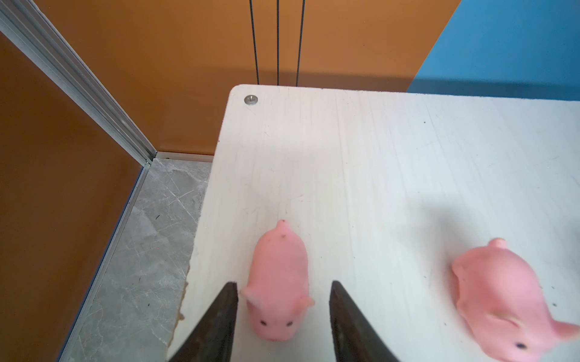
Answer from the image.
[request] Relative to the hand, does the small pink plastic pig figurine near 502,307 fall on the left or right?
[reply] right
